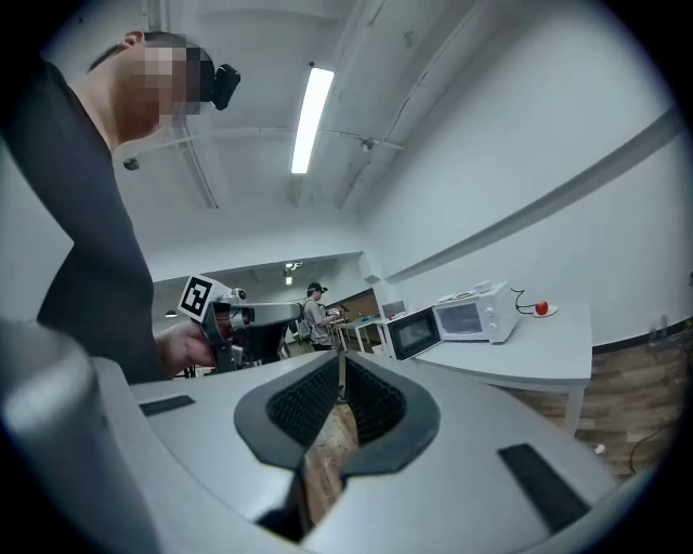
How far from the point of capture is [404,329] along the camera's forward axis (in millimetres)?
903

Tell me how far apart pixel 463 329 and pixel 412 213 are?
184.2 cm

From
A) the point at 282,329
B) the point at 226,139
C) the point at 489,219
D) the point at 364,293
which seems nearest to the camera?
the point at 282,329

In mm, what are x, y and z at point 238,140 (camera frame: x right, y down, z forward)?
(-1358, -1726, 1539)

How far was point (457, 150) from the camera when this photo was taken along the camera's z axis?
133.6 cm

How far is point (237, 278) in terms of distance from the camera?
5211 mm

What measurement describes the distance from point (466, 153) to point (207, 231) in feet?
12.874

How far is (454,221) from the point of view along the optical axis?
1.637 meters

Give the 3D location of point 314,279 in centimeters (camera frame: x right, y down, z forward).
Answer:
(-116.8, 23.5, 637.5)

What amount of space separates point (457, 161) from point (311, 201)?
2630 millimetres

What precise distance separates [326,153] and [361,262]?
2.182 metres

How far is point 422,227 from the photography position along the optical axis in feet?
6.855

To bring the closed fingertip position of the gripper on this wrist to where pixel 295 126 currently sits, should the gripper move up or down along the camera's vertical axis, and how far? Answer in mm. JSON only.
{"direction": "up", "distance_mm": 1799}

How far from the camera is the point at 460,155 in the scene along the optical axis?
4.346 ft

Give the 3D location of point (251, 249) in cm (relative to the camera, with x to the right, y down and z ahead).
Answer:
(-159.6, -42.1, 259.9)

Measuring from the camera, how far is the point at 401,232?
2.495 meters

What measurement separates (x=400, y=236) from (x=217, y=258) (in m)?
3.078

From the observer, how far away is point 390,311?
2.832 m

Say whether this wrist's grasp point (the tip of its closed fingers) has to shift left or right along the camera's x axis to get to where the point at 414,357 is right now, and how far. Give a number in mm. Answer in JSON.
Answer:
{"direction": "right", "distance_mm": 421}

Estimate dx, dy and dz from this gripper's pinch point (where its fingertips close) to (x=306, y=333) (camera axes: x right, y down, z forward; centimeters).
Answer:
(-43.9, 66.9, 176.8)

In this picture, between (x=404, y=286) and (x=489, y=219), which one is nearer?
(x=489, y=219)

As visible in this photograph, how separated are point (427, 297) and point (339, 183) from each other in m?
2.512

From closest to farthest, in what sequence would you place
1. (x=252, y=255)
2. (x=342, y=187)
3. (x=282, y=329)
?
1. (x=282, y=329)
2. (x=252, y=255)
3. (x=342, y=187)

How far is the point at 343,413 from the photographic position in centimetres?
145.6

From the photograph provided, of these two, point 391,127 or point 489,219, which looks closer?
point 489,219

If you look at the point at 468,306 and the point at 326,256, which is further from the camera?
the point at 326,256

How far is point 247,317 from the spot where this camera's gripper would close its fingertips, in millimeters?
170
